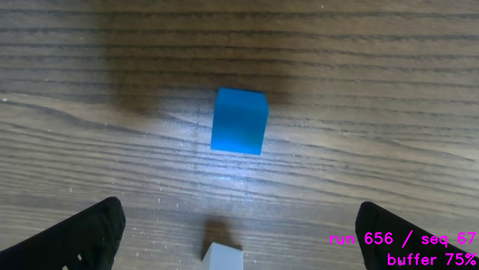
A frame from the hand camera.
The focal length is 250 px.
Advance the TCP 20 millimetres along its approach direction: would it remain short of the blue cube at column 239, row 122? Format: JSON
{"estimate": true}

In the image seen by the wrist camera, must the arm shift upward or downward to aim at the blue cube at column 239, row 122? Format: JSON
{"estimate": "up"}

